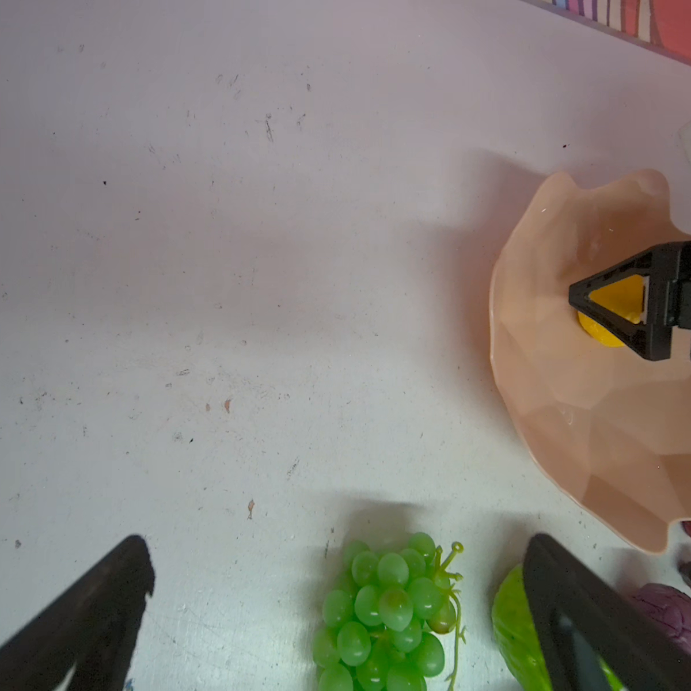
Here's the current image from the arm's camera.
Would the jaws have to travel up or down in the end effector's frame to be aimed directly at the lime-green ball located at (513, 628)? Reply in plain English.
In the end effector's frame, the vertical direction toward the lime-green ball located at (513, 628) is down.

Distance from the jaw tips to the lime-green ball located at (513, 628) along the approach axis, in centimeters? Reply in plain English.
The axial distance from the jaws to the lime-green ball located at (513, 628) is 7.9 centimeters.

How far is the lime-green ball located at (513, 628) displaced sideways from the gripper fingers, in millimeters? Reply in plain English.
The lateral offset of the lime-green ball located at (513, 628) from the gripper fingertips is 114 millimeters right.

